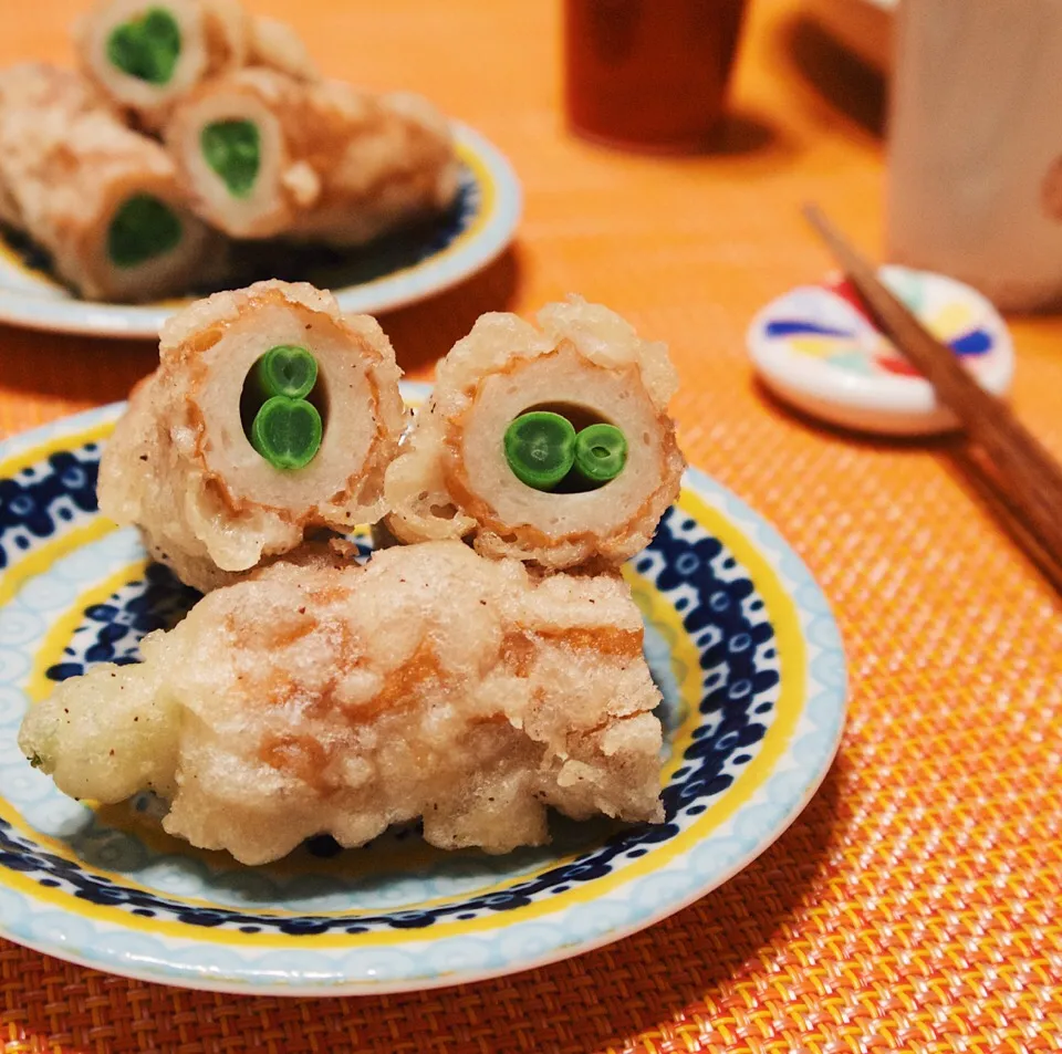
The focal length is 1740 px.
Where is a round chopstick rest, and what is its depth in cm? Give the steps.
Location: (865, 359)
Endpoints: (752, 357), (1013, 348)
Apparent span = sqrt((1013 - 752)**2 + (357 - 348)**2) = 261 px
True span ~ 5.3 cm
Distance from the camera = focal length * true span / apparent span = 1740 * 5.3 / 261 = 35.3 cm
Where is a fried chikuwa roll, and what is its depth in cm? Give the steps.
Location: (373, 706)
Endpoints: (23, 732), (652, 688)
Apparent span = sqrt((652 - 23)**2 + (732 - 688)**2) = 631 px
True span ~ 7.8 cm
Distance from the camera = focal length * true span / apparent span = 1740 * 7.8 / 631 = 21.5 cm
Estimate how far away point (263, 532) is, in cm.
22.5
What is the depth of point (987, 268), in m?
0.39
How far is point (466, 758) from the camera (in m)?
0.22
